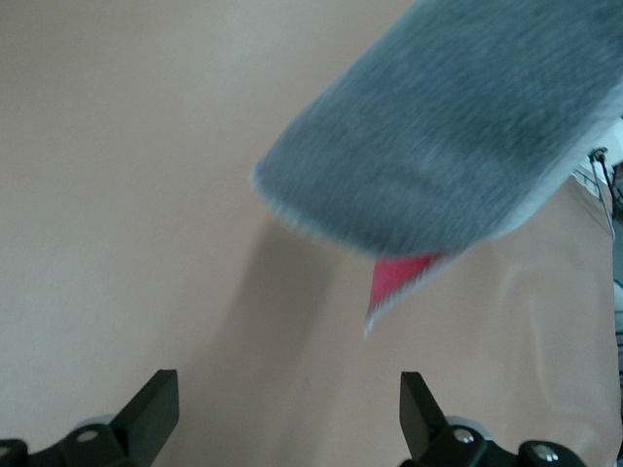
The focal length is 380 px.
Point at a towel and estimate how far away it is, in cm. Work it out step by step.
Location: (437, 145)
Opposite edges: (374, 44), (536, 209)
Size in the image = √((536 - 374)² + (209 - 44)²) = 231 px
Physical size ≈ 7.2 cm
Depth = focal length × physical size / size in the image = 380 × 7.2 / 231 = 11.8 cm
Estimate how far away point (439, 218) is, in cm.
11.5
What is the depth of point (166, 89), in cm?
41.2
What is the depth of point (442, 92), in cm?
11.4
